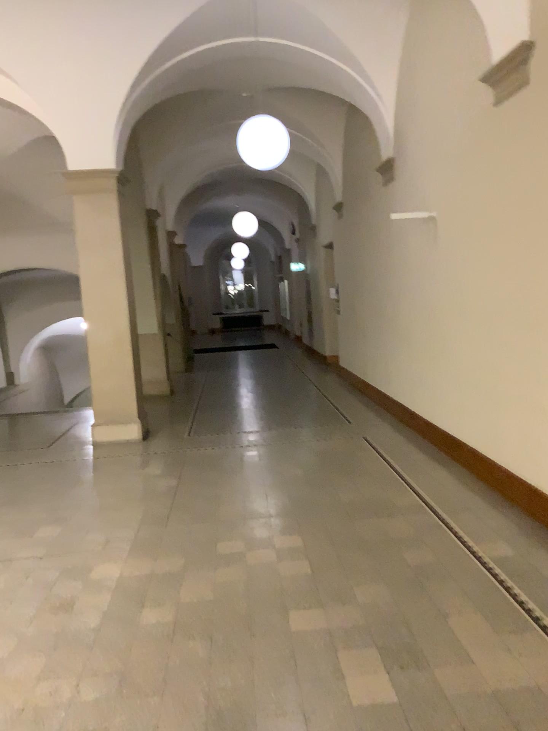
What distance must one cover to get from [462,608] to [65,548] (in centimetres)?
265

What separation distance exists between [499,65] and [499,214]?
1010 mm

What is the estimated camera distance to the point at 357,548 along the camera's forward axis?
3.96 metres

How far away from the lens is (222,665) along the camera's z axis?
9.24ft

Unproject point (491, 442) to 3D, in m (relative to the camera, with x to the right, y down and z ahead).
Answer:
(1.77, 0.69, 4.91)

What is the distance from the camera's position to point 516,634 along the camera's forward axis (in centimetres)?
294

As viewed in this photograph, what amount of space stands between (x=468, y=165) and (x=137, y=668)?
4.21 meters

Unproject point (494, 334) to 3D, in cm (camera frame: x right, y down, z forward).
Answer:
(172, -18, 472)

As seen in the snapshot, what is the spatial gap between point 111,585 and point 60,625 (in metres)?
0.45

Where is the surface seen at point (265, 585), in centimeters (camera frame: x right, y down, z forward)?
(-4, 134, 355)

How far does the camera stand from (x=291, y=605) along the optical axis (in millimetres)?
3312

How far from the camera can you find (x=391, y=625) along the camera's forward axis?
3.06 metres

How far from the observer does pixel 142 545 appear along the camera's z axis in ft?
13.8

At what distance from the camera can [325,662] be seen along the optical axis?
2.80 meters

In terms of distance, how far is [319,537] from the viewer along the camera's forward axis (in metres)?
4.18

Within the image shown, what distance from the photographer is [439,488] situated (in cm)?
491
